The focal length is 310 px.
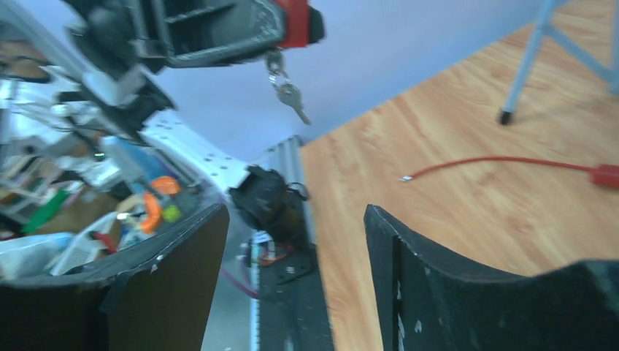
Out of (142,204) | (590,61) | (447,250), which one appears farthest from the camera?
(142,204)

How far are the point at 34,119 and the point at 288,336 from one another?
75.4cm

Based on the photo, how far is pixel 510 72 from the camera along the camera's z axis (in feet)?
1.893

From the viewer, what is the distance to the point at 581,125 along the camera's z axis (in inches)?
17.21

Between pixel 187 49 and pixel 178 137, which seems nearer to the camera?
pixel 187 49

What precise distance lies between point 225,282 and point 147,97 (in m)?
0.354

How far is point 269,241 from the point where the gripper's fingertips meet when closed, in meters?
0.458

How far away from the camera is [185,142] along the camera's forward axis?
508mm

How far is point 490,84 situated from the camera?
58.3 cm

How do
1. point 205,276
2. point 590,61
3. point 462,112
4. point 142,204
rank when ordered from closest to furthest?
point 205,276 → point 590,61 → point 462,112 → point 142,204

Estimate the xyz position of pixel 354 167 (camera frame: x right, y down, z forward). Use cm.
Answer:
(9.5, -1.2, 61.9)

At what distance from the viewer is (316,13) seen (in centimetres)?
16.3

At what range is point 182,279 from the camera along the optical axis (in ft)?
0.313

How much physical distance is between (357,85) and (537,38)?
15.26 inches

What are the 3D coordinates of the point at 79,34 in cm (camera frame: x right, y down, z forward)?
(-20.3, -12.5, 27.7)

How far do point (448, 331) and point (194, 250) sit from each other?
7.9 centimetres

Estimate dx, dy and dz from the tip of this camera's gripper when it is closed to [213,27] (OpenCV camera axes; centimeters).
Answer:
(-4.6, -9.9, 2.4)

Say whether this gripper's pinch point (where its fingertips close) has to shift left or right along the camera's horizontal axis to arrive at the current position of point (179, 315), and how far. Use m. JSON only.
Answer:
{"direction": "left", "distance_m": 0.032}

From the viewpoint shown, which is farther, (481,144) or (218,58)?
(481,144)

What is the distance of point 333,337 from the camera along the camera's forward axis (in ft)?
1.350

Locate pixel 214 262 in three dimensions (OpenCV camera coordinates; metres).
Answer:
(-0.037, 0.035, 0.126)

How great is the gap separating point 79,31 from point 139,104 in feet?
0.818

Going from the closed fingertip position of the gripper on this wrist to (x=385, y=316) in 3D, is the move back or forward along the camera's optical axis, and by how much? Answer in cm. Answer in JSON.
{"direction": "back", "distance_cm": 4.2}

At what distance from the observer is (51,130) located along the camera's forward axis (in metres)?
0.732

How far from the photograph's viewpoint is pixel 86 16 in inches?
10.34

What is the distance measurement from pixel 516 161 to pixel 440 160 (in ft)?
0.354

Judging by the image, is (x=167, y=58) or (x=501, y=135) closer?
(x=167, y=58)
